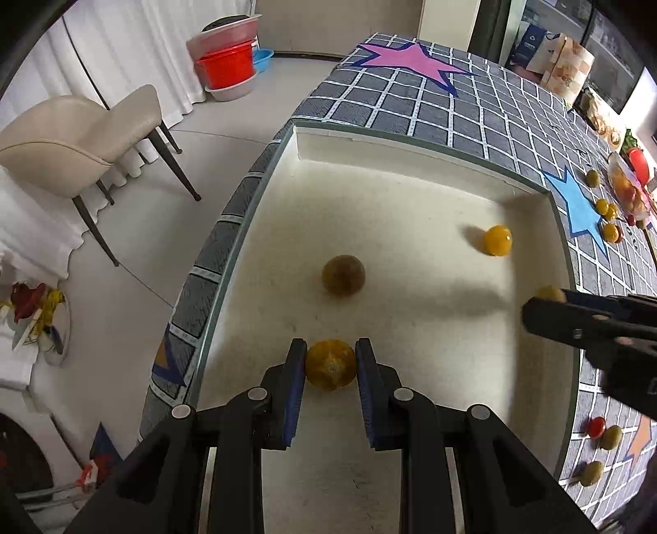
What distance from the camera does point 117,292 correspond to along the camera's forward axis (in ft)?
2.41

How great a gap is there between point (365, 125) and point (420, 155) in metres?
0.08

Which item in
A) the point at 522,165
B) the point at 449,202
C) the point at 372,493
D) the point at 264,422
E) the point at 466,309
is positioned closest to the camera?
the point at 264,422

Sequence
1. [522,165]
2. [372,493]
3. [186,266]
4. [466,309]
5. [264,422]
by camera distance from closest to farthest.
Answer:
1. [264,422]
2. [372,493]
3. [466,309]
4. [522,165]
5. [186,266]

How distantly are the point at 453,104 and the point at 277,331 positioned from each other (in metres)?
0.31

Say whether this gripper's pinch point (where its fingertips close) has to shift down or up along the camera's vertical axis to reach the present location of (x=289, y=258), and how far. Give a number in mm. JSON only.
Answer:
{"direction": "up", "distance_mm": 48}

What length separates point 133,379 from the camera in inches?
24.75

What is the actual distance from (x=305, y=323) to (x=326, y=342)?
0.090 ft

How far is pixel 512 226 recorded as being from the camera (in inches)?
6.42

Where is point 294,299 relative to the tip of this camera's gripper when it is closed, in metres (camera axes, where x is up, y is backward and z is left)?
(0.024, -0.011, 0.020)

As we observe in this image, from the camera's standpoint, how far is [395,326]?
0.444 ft

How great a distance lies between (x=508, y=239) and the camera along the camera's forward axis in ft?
0.45

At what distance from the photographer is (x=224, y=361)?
0.12 meters

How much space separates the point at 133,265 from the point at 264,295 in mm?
973

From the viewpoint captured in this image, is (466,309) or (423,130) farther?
(423,130)

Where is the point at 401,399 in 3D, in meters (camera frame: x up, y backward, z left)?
(-0.039, -0.075, -0.023)

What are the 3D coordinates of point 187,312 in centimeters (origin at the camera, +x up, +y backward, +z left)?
(-2.1, -14.5, 9.3)

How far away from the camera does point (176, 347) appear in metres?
0.14

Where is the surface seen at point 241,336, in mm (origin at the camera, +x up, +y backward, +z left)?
(-31, -132, 50)

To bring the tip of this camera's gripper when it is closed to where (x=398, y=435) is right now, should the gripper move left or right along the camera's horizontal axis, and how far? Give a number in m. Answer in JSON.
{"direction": "right", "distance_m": 0.021}

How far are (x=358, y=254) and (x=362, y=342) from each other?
59 mm

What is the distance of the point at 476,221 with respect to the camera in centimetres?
16.3

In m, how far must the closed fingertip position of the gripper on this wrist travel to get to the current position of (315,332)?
0.01

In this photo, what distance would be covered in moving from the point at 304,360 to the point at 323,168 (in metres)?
0.14

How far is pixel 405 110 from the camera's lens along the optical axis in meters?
0.22

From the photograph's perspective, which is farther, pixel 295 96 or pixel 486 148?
pixel 295 96

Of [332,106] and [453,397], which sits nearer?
[453,397]
